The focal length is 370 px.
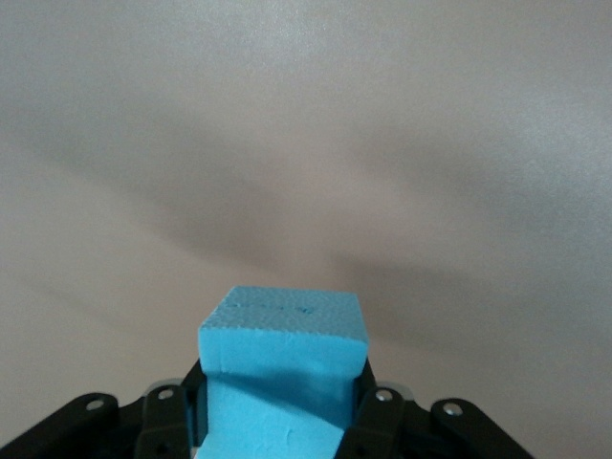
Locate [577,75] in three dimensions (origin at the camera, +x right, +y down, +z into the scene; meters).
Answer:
(0.157, -0.093, 0.216)

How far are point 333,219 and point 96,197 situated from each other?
0.632ft

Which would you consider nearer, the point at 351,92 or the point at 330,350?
the point at 330,350

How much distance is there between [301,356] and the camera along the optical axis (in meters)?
0.121

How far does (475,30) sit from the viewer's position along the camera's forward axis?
215 mm

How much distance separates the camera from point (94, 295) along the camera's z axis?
0.336 meters

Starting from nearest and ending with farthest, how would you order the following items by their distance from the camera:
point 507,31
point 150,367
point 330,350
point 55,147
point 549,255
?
point 330,350 < point 507,31 < point 549,255 < point 55,147 < point 150,367

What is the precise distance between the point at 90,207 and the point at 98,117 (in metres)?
0.076

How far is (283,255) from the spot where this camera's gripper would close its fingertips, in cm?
13.4

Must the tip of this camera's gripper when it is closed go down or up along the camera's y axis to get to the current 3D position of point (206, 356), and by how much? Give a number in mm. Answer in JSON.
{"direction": "up", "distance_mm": 21}

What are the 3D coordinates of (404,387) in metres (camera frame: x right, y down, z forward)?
(0.082, 0.134, 0.320)

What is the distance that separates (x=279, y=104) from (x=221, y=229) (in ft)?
0.344

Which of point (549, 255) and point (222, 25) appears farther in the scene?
point (549, 255)

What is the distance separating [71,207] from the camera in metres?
0.305

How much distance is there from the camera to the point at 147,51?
0.817 feet

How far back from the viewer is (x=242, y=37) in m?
0.237

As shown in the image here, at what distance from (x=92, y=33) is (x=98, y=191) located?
4.49 inches

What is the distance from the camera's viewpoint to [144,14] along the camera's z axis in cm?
24.1

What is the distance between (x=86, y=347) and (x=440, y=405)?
1.210ft

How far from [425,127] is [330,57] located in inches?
2.96

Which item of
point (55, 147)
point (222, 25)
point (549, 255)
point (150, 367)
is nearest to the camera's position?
point (222, 25)

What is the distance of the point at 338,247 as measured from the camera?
281 millimetres

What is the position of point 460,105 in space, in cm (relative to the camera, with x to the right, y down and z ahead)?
(9.5, -8.0, 23.2)

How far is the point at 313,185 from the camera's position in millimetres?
266

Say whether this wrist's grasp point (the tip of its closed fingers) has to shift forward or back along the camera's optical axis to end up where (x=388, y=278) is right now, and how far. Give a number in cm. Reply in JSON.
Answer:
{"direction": "forward", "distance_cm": 12.0}

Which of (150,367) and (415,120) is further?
(150,367)

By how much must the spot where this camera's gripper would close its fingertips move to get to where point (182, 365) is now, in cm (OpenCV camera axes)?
(-11.1, 6.4, 18.8)
